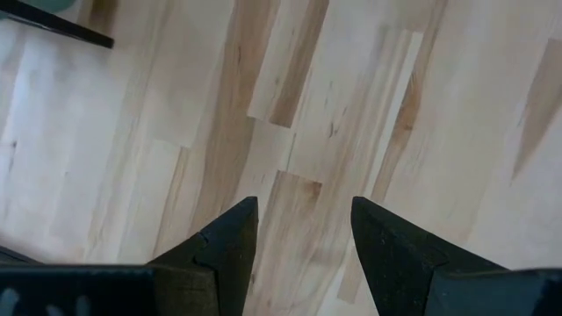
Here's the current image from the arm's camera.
need distance the spot at x=402, y=191 to the spot at x=141, y=258
(in millimetres) A rough figure will do. Number only. -> 265
Of the spot at x=240, y=233 and the spot at x=402, y=191, which lies nearer to the camera? -> spot at x=240, y=233
At what distance from the camera does the spot at x=253, y=303 appear, in millimetres? A rough figure will do. Number only. -> 274
I'd like the distance from the camera to the spot at x=141, y=258. (in millimetres) A rough figure will do. Number only. -> 291
How far does the spot at x=133, y=179 lie from the point of view of this shot, in millimetres? A rough figure will do. Number only. -> 291
distance camera the spot at x=518, y=69
(in millimetres) A rough figure will do. Number only. -> 233
how far away is the spot at x=240, y=233 from the spot at x=518, y=69
(in millimetres) A rough figure will do. Number only. -> 277
